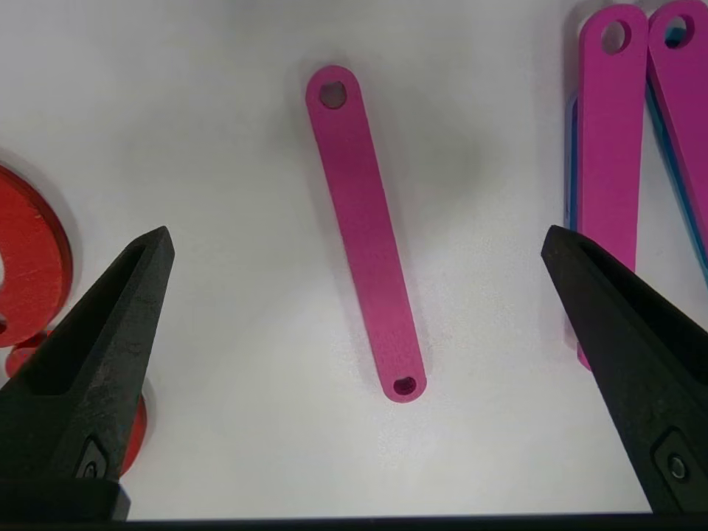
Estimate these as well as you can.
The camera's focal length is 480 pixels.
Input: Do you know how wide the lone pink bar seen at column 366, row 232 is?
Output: 1.8 centimetres.
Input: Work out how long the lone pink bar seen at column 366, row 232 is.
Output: 12.8 centimetres.
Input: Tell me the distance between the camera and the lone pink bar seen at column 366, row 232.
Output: 16.6 centimetres.
